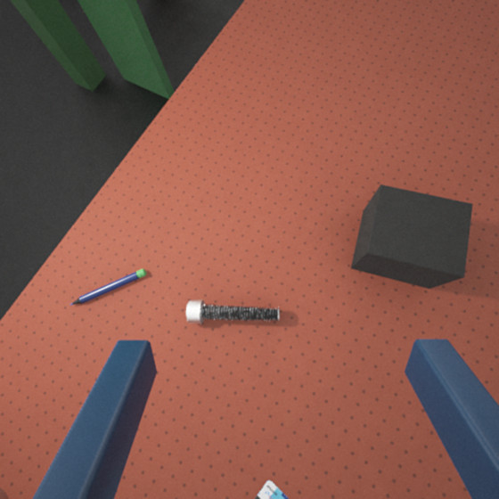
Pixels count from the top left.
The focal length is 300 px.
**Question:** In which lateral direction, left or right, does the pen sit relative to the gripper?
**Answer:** Left.

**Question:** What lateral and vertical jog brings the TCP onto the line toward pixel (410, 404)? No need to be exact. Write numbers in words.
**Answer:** Right fourteen centimetres, then down eighteen centimetres.

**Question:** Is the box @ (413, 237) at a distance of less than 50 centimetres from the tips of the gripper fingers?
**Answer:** Yep.

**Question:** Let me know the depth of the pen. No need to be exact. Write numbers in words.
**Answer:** Thirty-four centimetres.

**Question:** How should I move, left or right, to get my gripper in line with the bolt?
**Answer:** Left.

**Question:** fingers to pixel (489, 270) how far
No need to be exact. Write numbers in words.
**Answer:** Thirty-one centimetres.

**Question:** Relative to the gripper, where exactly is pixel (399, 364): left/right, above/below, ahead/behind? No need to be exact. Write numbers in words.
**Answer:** Right fourteen centimetres, then down fifteen centimetres, then forward thirteen centimetres.

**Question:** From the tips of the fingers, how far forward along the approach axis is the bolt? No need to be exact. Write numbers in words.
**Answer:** Sixteen centimetres.

